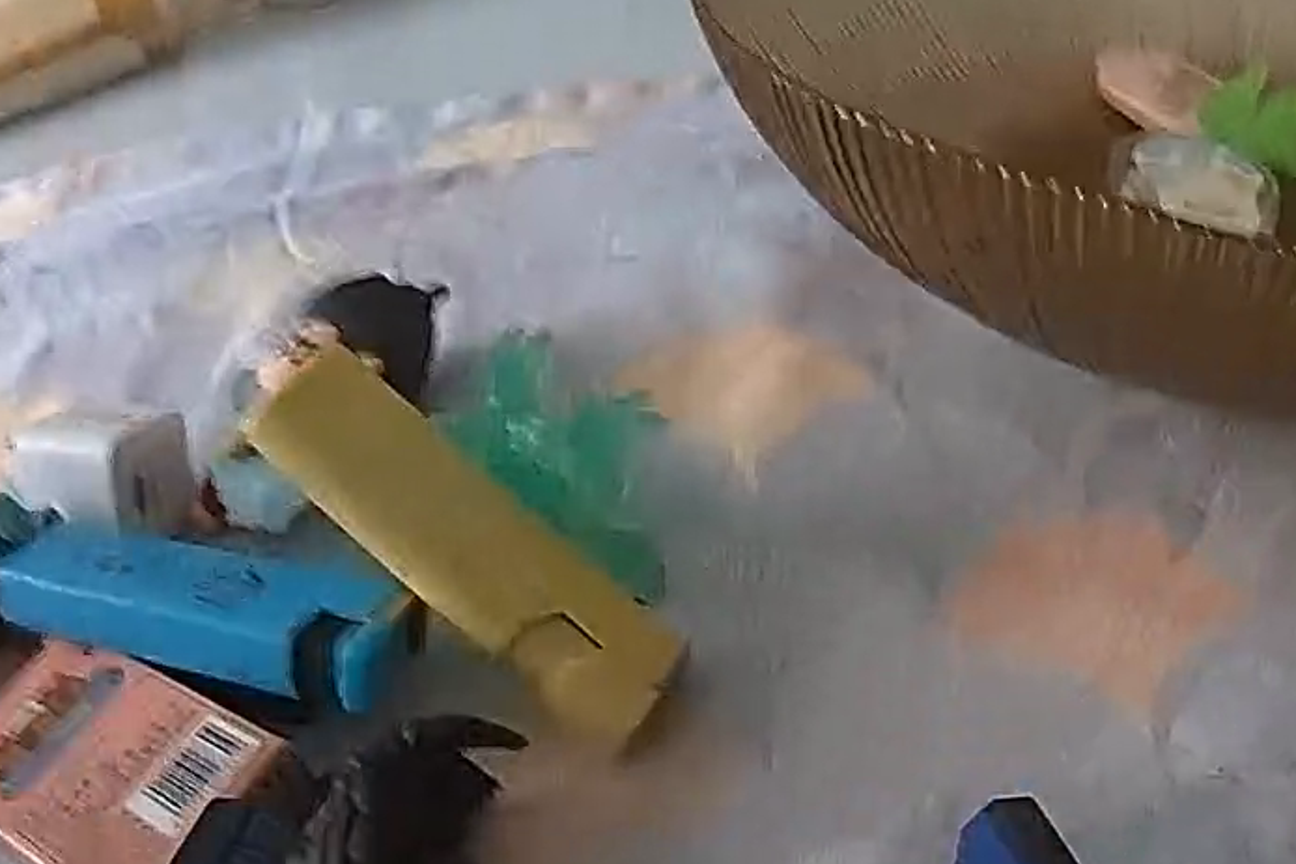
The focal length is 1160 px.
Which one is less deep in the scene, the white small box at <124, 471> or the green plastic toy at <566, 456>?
green plastic toy

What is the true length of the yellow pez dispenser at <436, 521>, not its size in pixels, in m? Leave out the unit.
0.077

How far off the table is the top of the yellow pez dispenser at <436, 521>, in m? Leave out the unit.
0.046

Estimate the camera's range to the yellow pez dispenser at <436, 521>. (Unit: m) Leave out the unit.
0.178

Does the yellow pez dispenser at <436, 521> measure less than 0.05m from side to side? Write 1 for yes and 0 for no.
1

